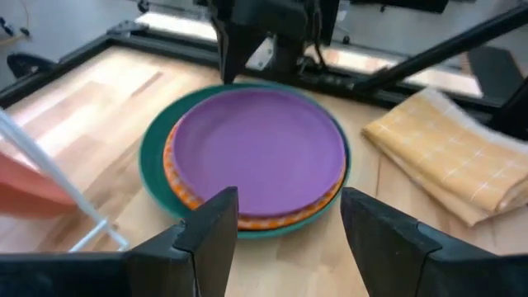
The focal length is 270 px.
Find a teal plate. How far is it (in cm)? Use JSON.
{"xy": [153, 143], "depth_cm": 31.9}
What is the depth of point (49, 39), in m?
2.218
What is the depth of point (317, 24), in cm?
41.1
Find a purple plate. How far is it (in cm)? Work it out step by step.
Location: (259, 143)
Edges: (173, 152), (344, 152)
Size in the image = 344 − 173 = 171 px
Real size ≈ 19.1 cm
Depth = focal length × real size / size in the image = 270 × 19.1 / 171 = 30.2 cm
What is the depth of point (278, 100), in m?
0.369
